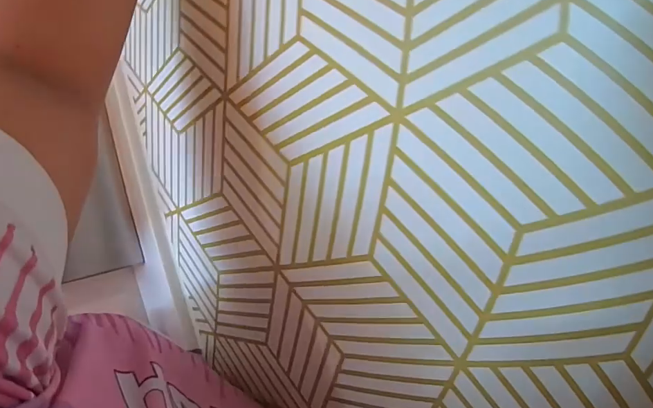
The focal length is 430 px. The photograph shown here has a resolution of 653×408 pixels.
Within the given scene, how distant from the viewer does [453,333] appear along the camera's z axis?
178mm

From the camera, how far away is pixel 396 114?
17.4 cm

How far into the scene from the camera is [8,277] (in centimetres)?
10.8

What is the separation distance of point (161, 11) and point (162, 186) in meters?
0.15

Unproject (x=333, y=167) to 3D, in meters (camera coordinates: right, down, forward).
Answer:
(0.003, -0.017, 0.208)

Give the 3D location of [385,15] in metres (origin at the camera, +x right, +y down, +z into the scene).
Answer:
(0.028, -0.075, 0.162)

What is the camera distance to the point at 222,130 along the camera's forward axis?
0.27 m

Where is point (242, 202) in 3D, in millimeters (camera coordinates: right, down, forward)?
(-54, -1, 271)

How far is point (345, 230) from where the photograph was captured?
0.21m

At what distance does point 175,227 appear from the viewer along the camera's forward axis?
356 millimetres

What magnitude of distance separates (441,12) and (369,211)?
0.307ft

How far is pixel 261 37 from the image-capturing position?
219 mm

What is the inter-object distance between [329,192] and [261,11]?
104 millimetres

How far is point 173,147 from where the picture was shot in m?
0.33

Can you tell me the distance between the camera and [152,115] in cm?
34.1
